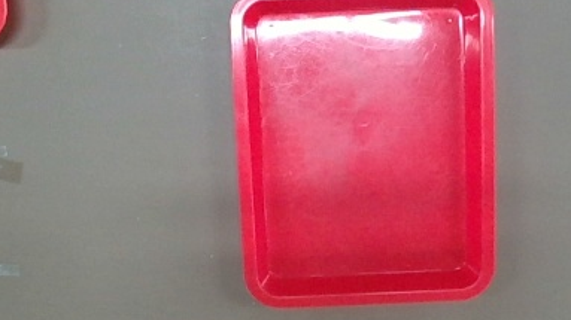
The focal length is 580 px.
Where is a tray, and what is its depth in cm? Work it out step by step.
Position in the image: (364, 82)
Opposite edges: (239, 148), (493, 138)
Apparent span = √((493 − 239)² + (148 − 138)²) = 254 px
Actual span ≈ 26.2 cm
Distance = focal length × actual span ÷ apparent span = 580 × 26.2 ÷ 254 = 59.8 cm
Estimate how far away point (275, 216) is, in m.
0.629
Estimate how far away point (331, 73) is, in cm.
61.0
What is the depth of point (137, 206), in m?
0.628
